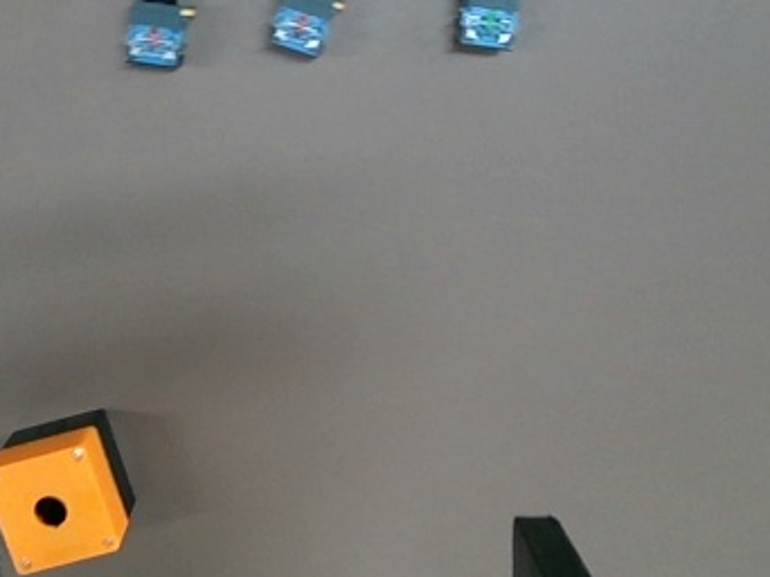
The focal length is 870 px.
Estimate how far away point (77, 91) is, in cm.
58.4
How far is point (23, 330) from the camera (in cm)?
61.4
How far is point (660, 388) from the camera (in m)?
0.625
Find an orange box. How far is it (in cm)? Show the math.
Location: (61, 494)
Opposite edges: (39, 426), (80, 560)
Apparent span = √((80 − 39)² + (560 − 426)²) = 140 px
Real span ≈ 9.6 cm
Depth = focal length × real span ÷ apparent span = 870 × 9.6 ÷ 140 = 59.7 cm
